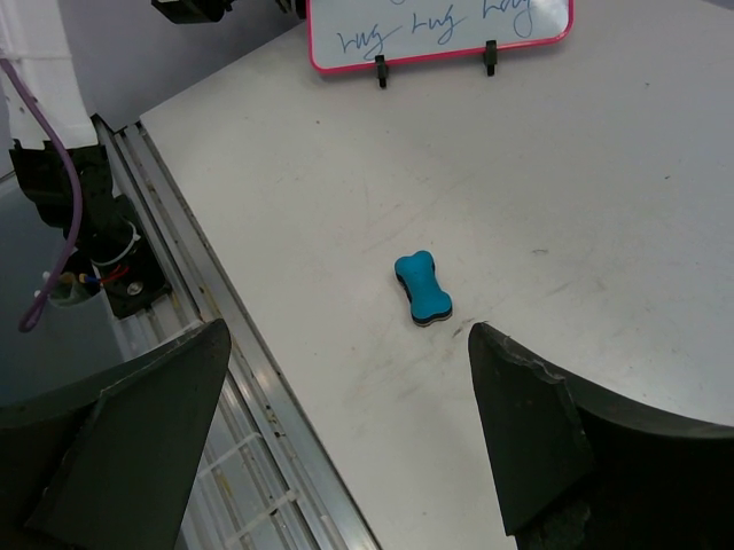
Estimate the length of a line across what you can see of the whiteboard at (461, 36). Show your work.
Actual span ≈ 34.1 cm
Opposite edges: (309, 36), (564, 36)
Apparent span = 564 - 309 = 255 px
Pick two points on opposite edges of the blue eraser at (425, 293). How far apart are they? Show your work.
Actual span ≈ 7.0 cm
Opposite edges: (411, 256), (436, 320)
Apparent span = √((436 - 411)² + (320 - 256)²) = 69 px
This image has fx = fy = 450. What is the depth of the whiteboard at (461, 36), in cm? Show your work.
Distance from the camera = focal length × actual span / apparent span = 450 × 34.1 / 255 = 60.2 cm
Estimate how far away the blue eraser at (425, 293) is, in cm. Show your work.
Distance from the camera = focal length × actual span / apparent span = 450 × 7.0 / 69 = 45.7 cm
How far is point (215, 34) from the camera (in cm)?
75.4
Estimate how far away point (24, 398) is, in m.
0.488
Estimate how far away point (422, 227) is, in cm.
49.1
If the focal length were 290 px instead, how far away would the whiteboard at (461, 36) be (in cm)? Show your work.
Distance from the camera = focal length × actual span / apparent span = 290 × 34.1 / 255 = 38.8 cm
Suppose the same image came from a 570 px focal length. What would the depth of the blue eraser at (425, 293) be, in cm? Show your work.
Distance from the camera = focal length × actual span / apparent span = 570 × 7.0 / 69 = 57.8 cm
